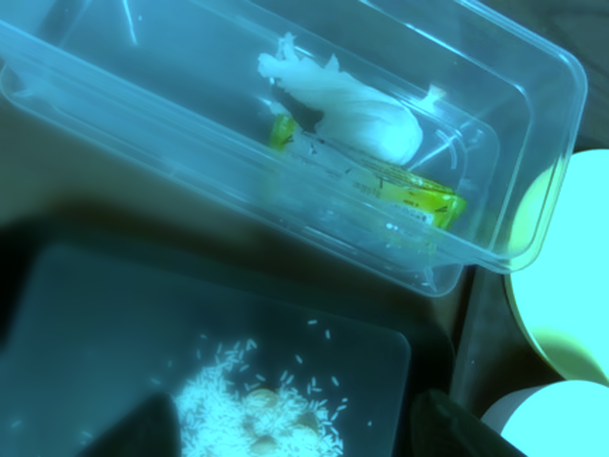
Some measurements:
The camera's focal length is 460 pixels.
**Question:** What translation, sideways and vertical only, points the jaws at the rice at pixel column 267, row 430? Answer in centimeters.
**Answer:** 1.4 cm left and 15.0 cm down

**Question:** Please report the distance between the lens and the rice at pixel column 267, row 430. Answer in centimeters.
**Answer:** 28.2 cm

